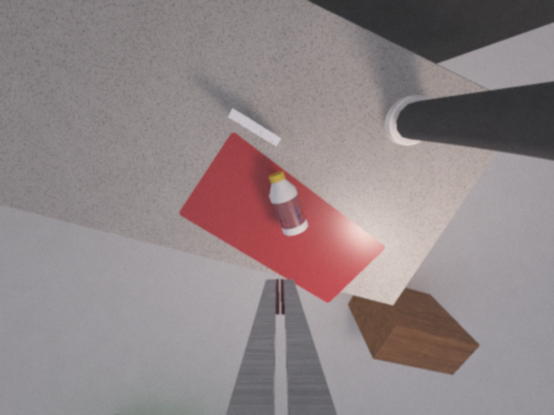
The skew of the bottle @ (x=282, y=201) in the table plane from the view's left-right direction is 70°.
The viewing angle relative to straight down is 21°.
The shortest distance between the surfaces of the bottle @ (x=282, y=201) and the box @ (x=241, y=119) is 5 cm.
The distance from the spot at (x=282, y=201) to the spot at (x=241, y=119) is 16 cm.
